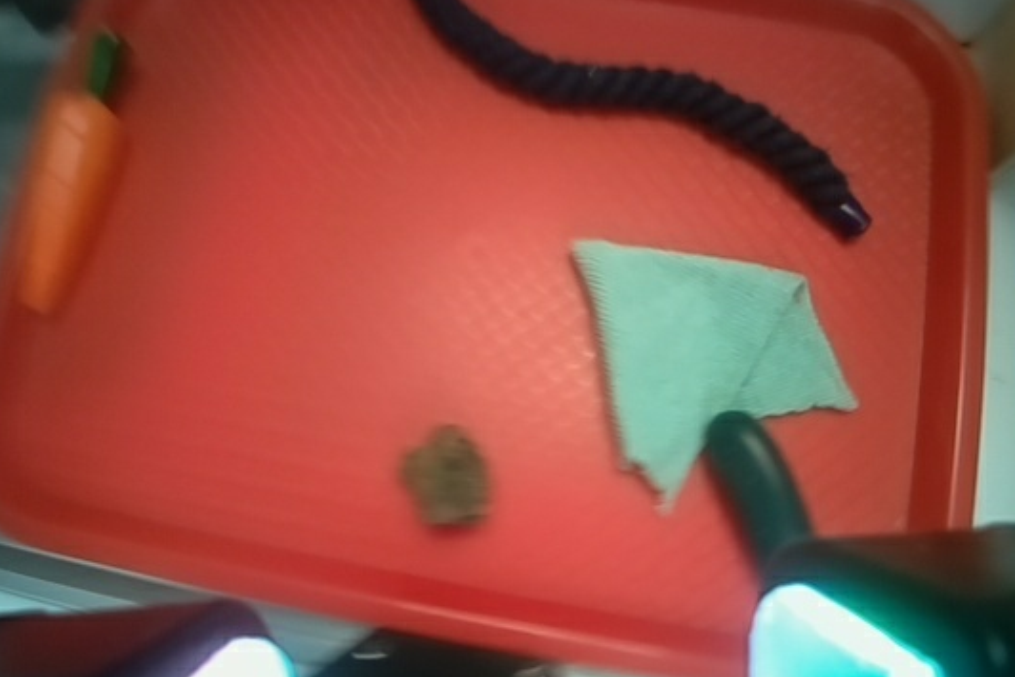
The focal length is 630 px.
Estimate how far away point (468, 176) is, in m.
0.263
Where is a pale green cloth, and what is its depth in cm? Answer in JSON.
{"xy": [704, 336], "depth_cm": 24.3}
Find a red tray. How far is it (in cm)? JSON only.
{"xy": [327, 273], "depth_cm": 25.8}
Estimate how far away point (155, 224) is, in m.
0.263
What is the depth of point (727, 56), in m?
0.272
